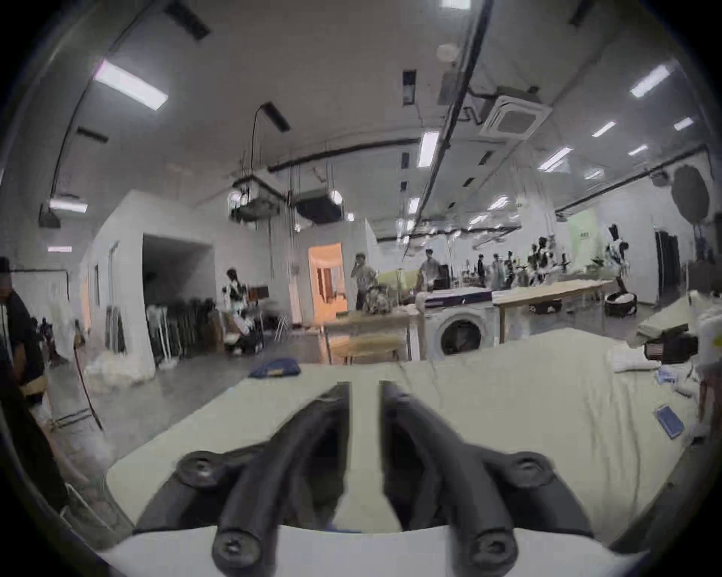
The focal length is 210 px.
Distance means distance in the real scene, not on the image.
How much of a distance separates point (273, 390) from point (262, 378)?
0.14 metres

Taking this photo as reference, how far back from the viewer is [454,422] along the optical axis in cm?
57.1

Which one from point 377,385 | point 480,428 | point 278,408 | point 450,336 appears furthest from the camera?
point 450,336

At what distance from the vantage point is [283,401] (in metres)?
0.72

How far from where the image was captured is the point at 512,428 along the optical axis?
0.46 metres

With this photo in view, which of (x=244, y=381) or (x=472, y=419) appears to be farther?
(x=244, y=381)

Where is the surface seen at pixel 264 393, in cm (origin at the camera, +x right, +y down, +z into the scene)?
(-39.8, 43.2, 76.0)

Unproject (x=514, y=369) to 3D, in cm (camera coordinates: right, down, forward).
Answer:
(81.1, 42.4, 89.9)

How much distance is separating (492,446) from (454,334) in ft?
4.16

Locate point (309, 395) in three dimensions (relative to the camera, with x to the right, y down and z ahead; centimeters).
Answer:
(-21.3, 43.5, 79.0)

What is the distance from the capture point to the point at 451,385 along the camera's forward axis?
84.7 centimetres

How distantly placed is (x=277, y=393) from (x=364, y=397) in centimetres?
35.9

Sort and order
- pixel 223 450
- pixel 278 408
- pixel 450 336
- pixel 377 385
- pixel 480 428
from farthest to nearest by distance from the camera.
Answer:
pixel 450 336, pixel 377 385, pixel 278 408, pixel 480 428, pixel 223 450

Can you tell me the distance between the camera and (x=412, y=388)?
86.5 centimetres

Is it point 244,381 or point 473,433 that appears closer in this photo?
point 473,433

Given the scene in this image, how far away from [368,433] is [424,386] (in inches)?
16.34

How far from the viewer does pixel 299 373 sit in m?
1.02

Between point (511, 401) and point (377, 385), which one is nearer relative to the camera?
point (511, 401)

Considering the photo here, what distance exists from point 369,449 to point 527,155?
14.935 ft

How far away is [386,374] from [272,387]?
562mm

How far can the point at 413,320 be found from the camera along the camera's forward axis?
1.66 meters

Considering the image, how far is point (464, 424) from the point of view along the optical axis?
54.9 centimetres

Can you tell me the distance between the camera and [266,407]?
0.65 m
